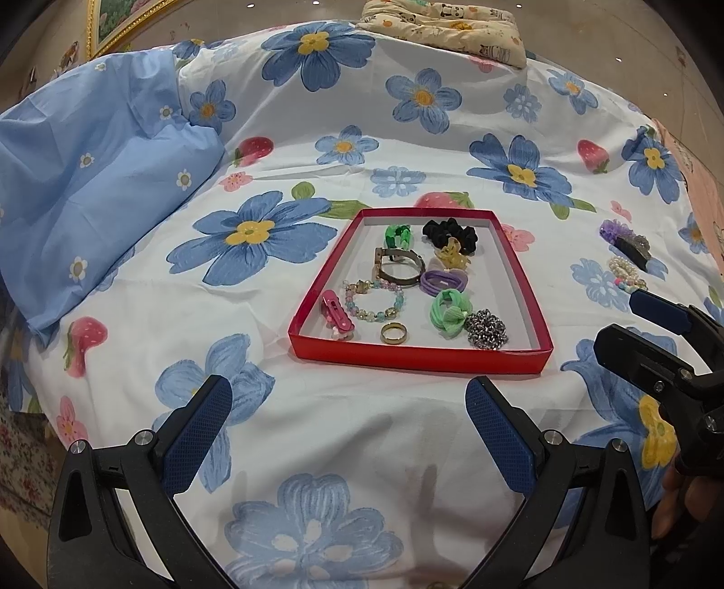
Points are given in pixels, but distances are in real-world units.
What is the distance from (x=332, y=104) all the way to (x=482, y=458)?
27.50 inches

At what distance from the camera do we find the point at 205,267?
36.1cm

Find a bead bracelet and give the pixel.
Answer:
[374,300]

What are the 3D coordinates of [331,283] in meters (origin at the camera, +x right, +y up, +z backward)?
(-0.019, 0.016, -0.307)

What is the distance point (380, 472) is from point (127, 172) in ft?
2.233

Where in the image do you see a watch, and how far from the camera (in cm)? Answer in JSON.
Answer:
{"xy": [398, 267], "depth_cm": 32.8}

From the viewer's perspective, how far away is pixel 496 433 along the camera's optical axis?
77mm

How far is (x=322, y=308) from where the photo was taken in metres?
0.276

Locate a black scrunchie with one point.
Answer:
(451,233)

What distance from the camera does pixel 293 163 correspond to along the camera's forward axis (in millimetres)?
586

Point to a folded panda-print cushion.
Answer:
(444, 22)

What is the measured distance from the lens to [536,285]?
0.904ft

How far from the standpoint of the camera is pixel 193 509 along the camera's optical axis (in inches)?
4.94

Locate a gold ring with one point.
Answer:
[393, 333]

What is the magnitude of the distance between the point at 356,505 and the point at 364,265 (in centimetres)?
26.2

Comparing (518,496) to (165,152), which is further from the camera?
(165,152)

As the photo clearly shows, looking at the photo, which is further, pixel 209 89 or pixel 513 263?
pixel 209 89

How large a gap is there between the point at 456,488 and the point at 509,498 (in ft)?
0.119

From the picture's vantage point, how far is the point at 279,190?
1.750 ft

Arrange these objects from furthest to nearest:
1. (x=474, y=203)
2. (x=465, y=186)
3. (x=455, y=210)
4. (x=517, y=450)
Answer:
(x=465, y=186) > (x=474, y=203) > (x=455, y=210) > (x=517, y=450)

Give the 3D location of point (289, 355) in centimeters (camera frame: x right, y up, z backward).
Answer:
(-5.1, -4.9, -23.0)

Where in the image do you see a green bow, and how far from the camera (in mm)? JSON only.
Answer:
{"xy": [447, 312], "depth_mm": 234}

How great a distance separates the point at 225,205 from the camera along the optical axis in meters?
0.513
